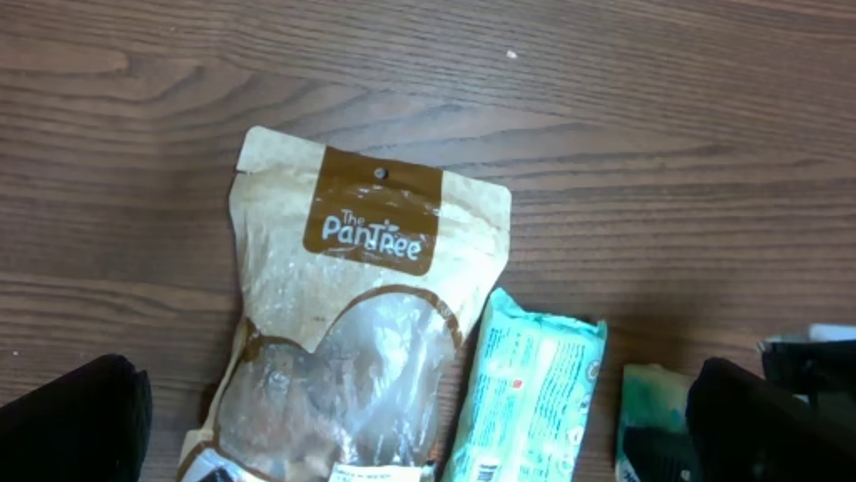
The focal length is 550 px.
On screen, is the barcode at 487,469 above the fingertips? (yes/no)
No.
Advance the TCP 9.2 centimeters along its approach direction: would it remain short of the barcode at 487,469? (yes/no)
yes
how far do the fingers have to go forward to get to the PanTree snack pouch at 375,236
17.7 centimeters ahead.
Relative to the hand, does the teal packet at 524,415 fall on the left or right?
Right, no doubt.
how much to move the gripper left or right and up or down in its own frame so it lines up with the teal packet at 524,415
It's 7.0 centimeters to the right and 17.4 centimeters down.
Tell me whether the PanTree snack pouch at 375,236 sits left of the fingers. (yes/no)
yes
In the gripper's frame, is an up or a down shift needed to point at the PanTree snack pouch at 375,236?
It's down in the gripper's frame.
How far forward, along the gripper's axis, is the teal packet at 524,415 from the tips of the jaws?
Estimated 15.1 centimeters.
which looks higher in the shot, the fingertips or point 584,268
Point 584,268 is higher in the shot.
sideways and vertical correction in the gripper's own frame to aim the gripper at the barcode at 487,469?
In the gripper's own frame, pointing the fingers straight at the barcode at 487,469 calls for a shift of 4.9 centimeters to the right and 19.8 centimeters down.
